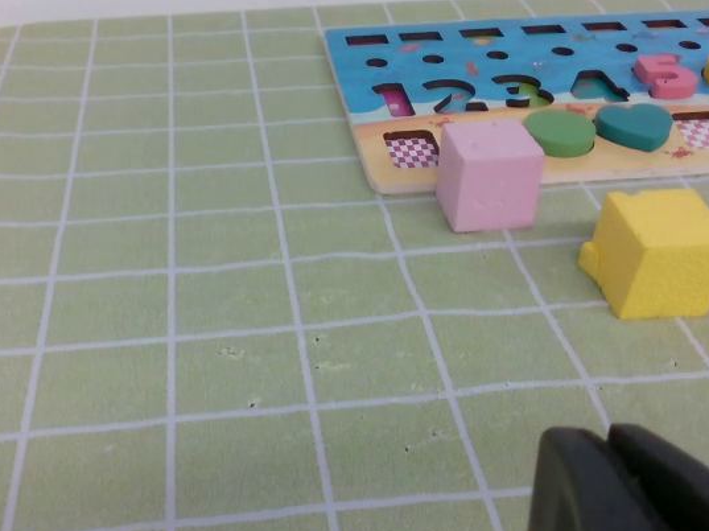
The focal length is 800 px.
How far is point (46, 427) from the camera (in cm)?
26.8
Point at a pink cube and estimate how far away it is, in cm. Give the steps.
Pixel: (490, 160)
Opposite edges: (487, 122), (493, 228)
Size in pixels = √((493 − 487)² + (228 − 122)²) = 106 px
Actual size ≈ 4.7 cm
Distance = focal length × actual size / size in pixels = 800 × 4.7 / 106 = 35.5 cm
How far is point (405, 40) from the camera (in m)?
0.507
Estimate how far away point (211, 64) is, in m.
0.488
